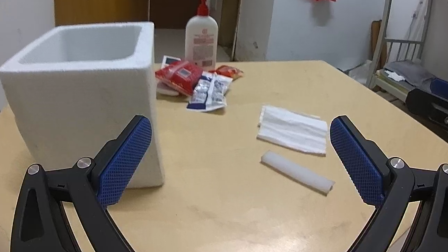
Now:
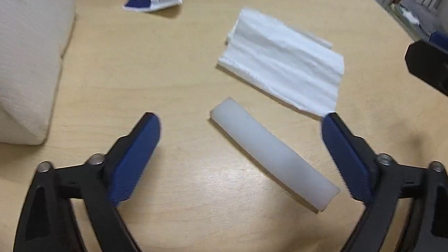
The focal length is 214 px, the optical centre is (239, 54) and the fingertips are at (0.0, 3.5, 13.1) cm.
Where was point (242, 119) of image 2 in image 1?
[278, 158]
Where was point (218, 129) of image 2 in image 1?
[267, 166]
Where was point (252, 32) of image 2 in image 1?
[272, 117]
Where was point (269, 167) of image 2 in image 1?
[296, 177]
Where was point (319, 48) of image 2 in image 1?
[312, 120]
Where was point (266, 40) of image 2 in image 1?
[281, 121]
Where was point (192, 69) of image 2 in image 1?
[244, 141]
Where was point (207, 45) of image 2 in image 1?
[248, 128]
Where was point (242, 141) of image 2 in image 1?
[281, 168]
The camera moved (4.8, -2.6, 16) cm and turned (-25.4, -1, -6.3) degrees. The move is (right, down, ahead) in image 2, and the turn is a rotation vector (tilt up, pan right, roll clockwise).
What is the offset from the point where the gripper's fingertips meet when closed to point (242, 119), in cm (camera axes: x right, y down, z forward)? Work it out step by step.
Match in image 1: (278, 158)
Lens distortion: too large to triangulate
Estimated depth ≈ 14.7 cm
Right of the camera = (x - centre x) * depth / focal length = (242 - 239) * 14.7 / 214 = 0.2 cm
Down from the camera = (y - centre y) * depth / focal length = (119 - 54) * 14.7 / 214 = 4.5 cm
From the fingertips = (right, down, depth) - fingertips = (0.2, 4.5, 14.7) - (0.0, 3.5, 13.1) = (0.2, 1.0, 1.6) cm
Between the fingers? maybe
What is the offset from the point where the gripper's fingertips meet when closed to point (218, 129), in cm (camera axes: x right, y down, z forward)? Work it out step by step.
Match in image 1: (267, 166)
Lens distortion: too large to triangulate
Estimated depth ≈ 14.9 cm
Right of the camera ≈ -1.5 cm
Down from the camera ≈ 5.4 cm
From the fingertips = (right, down, depth) - fingertips = (-1.5, 5.4, 14.9) - (0.0, 3.5, 13.1) = (-1.5, 1.9, 1.8) cm
Between the fingers? no
